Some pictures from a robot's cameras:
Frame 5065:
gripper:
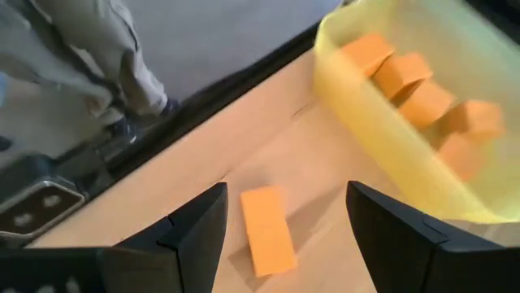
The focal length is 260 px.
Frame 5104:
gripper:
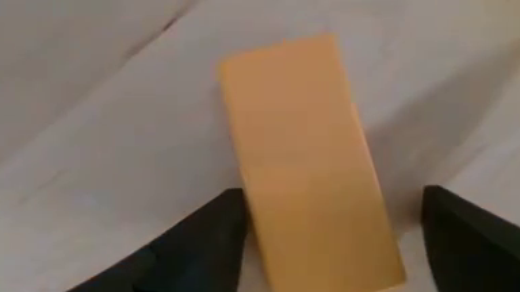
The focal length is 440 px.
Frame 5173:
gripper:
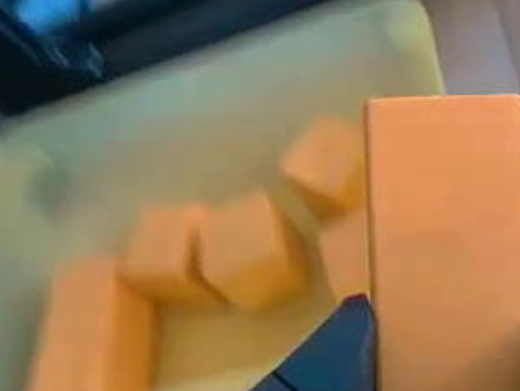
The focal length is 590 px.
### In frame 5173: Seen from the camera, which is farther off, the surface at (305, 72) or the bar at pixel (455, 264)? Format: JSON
{"result": "surface at (305, 72)"}

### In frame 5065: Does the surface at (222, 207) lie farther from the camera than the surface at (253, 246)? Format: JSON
{"result": false}

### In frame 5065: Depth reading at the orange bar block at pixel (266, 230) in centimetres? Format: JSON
{"result_cm": 20}

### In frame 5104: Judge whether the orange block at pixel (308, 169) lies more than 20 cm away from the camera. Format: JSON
{"result": false}

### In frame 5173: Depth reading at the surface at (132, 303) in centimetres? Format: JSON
{"result_cm": 25}

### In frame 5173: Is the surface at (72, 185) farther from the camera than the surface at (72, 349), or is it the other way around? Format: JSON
{"result": "surface at (72, 185)"}

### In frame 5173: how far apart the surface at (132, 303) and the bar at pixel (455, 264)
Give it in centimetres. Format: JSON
{"result_cm": 18}

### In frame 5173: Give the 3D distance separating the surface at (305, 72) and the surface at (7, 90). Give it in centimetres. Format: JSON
{"result_cm": 19}

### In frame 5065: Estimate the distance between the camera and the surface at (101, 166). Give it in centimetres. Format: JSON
{"result_cm": 22}

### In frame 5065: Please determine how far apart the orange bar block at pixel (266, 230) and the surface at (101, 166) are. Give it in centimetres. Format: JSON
{"result_cm": 14}

